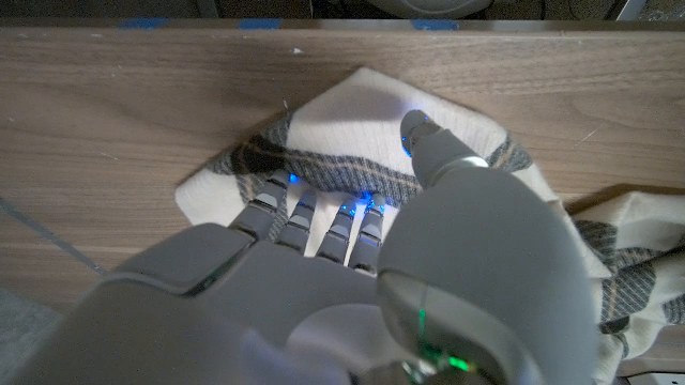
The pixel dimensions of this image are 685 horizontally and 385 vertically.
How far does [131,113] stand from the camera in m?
0.163

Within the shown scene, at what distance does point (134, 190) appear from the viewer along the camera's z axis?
0.711 ft

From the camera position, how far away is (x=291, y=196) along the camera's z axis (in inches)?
7.26

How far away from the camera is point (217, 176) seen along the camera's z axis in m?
0.184

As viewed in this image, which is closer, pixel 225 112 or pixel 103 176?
pixel 225 112

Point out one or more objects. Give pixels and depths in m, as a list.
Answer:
- wooden table [118, 118]: 0.166 m
- scarf [343, 135]: 0.158 m

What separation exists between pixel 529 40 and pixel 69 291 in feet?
2.083

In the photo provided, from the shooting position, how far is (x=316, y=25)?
0.423 ft

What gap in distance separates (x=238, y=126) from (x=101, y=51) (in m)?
0.078

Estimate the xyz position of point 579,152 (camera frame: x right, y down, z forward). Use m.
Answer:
(0.168, -0.032, 0.172)

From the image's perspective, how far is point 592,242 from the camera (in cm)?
22.1

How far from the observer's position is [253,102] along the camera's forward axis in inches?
6.06

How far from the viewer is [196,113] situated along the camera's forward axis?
161 mm

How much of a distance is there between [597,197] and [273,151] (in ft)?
0.876

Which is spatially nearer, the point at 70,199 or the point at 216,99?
the point at 216,99

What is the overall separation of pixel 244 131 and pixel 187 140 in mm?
46

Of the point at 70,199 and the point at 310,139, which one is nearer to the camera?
the point at 310,139

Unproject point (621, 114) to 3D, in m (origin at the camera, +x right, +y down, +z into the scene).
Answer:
(0.174, -0.050, 0.151)
